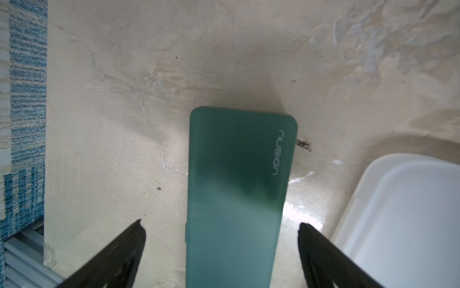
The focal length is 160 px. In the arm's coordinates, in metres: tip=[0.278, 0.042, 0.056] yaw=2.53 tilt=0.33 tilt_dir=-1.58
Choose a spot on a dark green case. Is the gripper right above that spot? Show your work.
Dark green case: at (241, 143)
Spot straight below the gripper: (227, 214)
Error right in the image ≈ 0.009 m
Error up in the image ≈ 0.047 m
Image right, in the arm's axes = (cos(yaw), sin(yaw)) = (cos(2.53), sin(2.53)) = (-0.819, 0.574)
Image up, in the arm's axes = (-sin(yaw), cos(yaw)) = (-0.574, -0.819)
Move = error right × image right + error up × image up = 0.009 × (-0.819, 0.574) + 0.047 × (-0.574, -0.819) = (-0.034, -0.033) m
Goal = tip + move = (0.278, 0.042) + (-0.034, -0.033) = (0.244, 0.009) m
Length of the move = √((-0.034)² + (-0.033)²) = 0.047 m
Lined up (within 0.02 m)? 0.047 ≥ 0.02, so no
